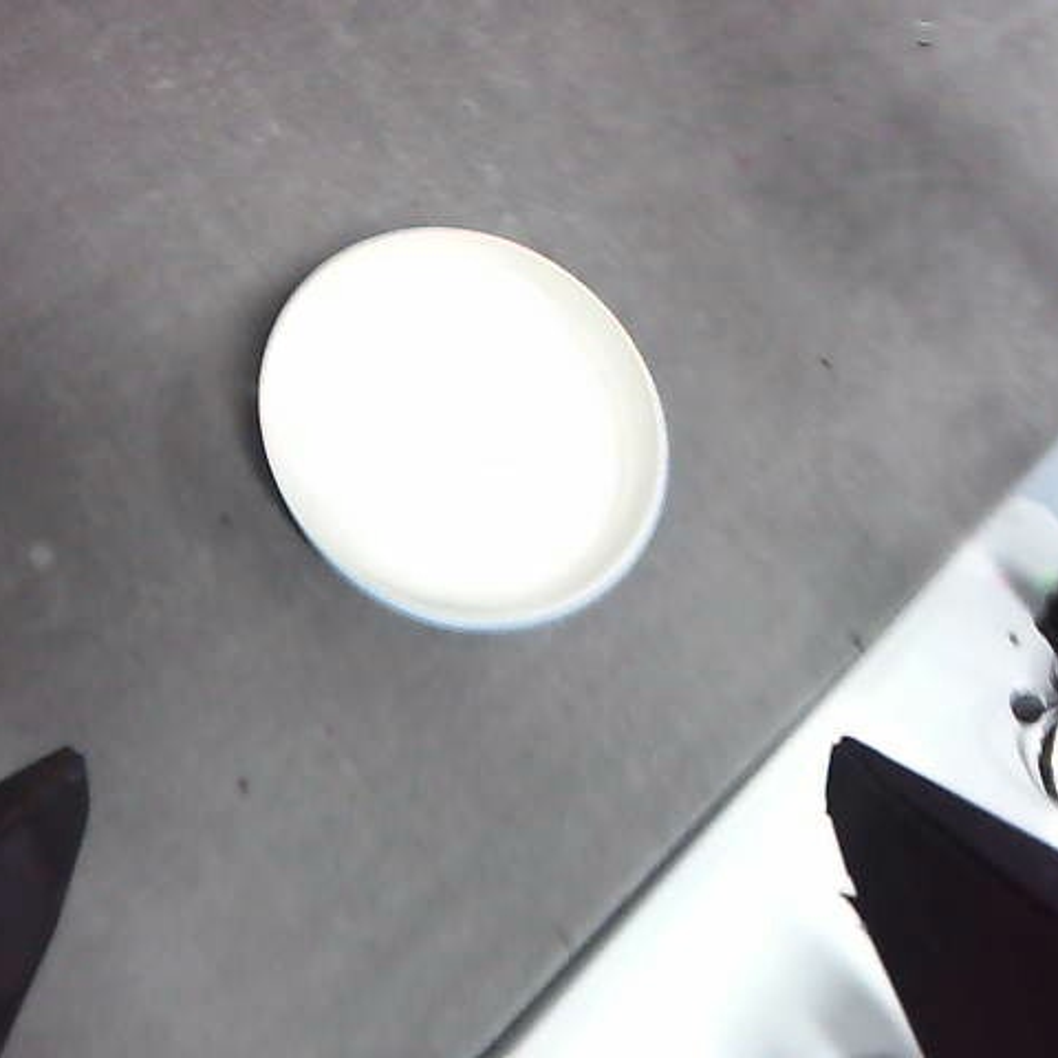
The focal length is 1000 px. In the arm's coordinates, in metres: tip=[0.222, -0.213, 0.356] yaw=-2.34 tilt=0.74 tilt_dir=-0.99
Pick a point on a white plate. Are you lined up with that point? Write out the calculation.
White plate: at (463, 424)
Spot straight below the gripper: (313, 870)
Gap right in the picture ≈ 0.064 m
Gap up in the picture ≈ 0.213 m
Picture right, in the arm's axes = (cos(yaw), sin(yaw)) = (cos(-2.34), sin(-2.34)) = (-0.696, -0.718)
Picture up, in the arm's axes = (-sin(yaw), cos(yaw)) = (0.718, -0.696)
Move = gap right × picture right + gap up × picture up = 0.064 × (-0.696, -0.718) + 0.213 × (0.718, -0.696) = (0.108, -0.194) m
Target = tip + move = (0.222, -0.213) + (0.108, -0.194) = (0.330, -0.407) m
Distance to move = √(0.108² + (-0.194)²) = 0.222 m
Lined up (within 0.02 m)? 0.222 ≥ 0.02, so no
